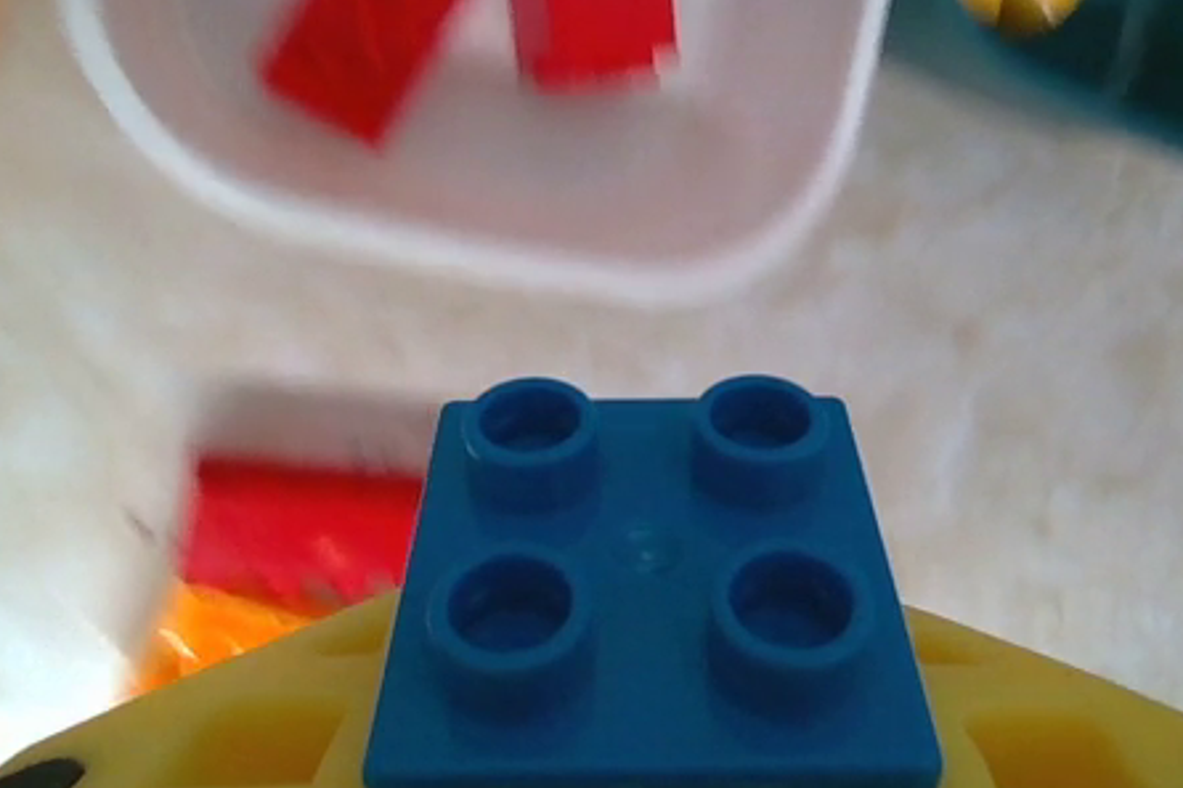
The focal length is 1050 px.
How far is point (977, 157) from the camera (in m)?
0.334
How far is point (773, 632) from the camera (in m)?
0.070
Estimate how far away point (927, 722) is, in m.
0.061
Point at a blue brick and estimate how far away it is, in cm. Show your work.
Pixel: (651, 691)
Edges: (392, 641), (904, 637)
Span in pixels = √((904 − 392)² + (641 − 637)²) = 512 px
True span ≈ 3.3 cm
Depth = focal length × true span / span in pixels = 1050 × 3.3 / 512 = 6.8 cm
